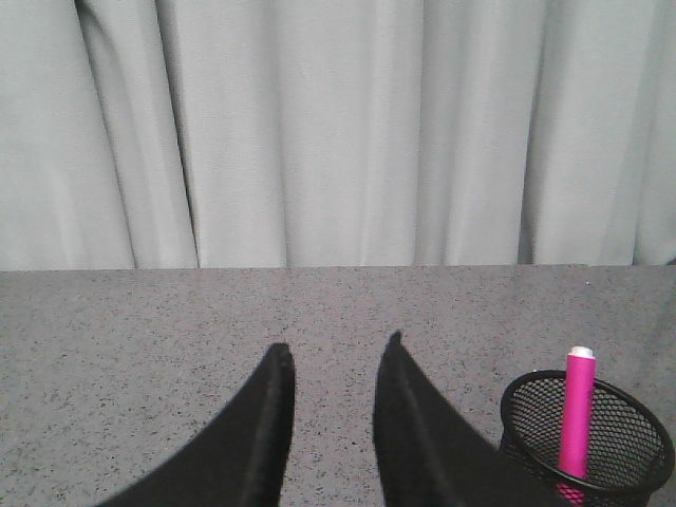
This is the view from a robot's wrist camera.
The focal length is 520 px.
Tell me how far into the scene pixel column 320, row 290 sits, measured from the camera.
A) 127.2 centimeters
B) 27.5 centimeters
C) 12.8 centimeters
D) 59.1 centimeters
D
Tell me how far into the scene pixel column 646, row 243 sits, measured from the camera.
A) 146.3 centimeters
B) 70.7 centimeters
B
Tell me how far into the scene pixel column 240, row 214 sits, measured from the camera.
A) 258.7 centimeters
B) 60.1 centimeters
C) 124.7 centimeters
B
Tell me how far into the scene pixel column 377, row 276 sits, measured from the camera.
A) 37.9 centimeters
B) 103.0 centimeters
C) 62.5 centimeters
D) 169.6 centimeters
C
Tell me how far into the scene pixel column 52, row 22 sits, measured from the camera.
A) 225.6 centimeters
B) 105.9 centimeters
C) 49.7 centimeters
C
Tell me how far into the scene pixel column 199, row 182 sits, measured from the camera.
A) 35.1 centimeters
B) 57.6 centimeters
B
